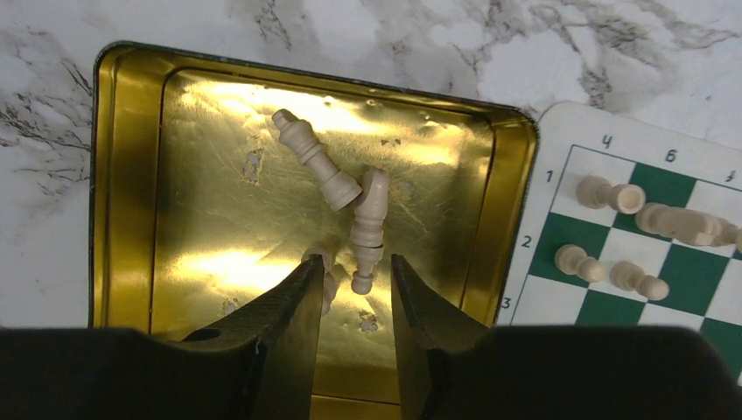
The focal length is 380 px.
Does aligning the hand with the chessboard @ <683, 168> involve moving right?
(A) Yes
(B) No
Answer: (A)
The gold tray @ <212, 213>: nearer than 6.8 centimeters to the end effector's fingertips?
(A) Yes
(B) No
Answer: (B)
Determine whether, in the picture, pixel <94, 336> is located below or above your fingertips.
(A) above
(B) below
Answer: (B)
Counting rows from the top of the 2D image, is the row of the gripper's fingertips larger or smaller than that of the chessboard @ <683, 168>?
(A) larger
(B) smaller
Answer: (A)
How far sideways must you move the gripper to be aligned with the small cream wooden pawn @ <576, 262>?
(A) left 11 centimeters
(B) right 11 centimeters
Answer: (B)
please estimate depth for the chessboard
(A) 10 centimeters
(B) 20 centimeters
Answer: (B)
